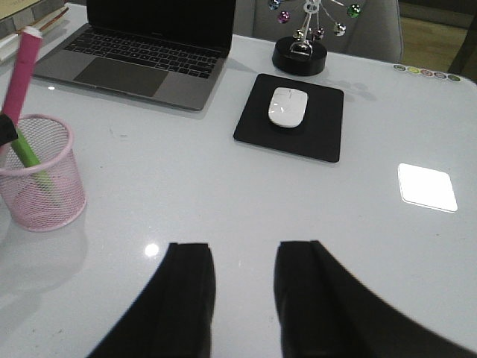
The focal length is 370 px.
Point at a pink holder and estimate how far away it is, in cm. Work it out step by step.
Location: (43, 197)
Opposite edges: (27, 116), (49, 230)
Size in pixels = sqrt((49 - 27)^2 + (230 - 116)^2) = 116 px
Physical size ≈ 12.8 cm
Distance from the camera = focal length * physical size / size in pixels = 370 * 12.8 / 116 = 40.8 cm
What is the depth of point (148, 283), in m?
0.091
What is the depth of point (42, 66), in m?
0.633
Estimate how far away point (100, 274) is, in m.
0.386
